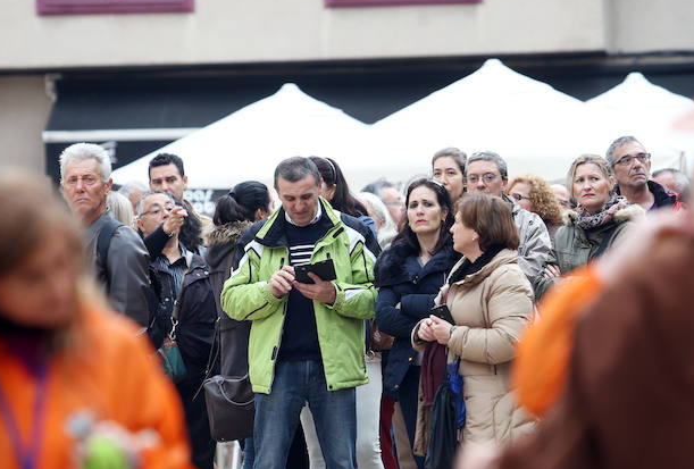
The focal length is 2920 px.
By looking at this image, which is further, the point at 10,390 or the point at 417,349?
the point at 417,349

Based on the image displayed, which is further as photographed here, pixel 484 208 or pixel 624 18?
pixel 624 18

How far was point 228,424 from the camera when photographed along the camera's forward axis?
15.8 metres

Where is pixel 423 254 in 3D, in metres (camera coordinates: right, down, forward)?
(0.39, 0.11, 15.16)

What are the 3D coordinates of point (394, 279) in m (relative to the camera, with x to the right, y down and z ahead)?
(0.24, 0.23, 14.73)

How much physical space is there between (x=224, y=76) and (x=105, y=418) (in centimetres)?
3483

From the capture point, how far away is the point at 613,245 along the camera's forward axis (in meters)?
14.1

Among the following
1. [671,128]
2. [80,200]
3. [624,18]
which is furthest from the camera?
[624,18]

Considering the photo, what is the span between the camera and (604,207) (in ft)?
49.4

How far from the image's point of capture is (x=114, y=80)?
4065cm

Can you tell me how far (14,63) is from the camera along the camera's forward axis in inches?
1581

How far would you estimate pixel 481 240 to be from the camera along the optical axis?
13675mm

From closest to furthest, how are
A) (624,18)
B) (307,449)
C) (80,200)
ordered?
(80,200), (307,449), (624,18)

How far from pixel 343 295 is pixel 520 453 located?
9.31 meters

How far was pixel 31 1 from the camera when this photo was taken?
132ft

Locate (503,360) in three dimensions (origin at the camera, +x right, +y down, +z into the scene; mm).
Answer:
(711, 572, 13247)

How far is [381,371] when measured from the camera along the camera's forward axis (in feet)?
55.3

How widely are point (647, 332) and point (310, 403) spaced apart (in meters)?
9.73

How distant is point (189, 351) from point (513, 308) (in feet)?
14.6

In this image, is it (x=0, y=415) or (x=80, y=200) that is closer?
(x=0, y=415)

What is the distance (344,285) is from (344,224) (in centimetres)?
56

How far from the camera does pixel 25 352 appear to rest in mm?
5902

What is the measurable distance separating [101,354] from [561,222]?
1235cm
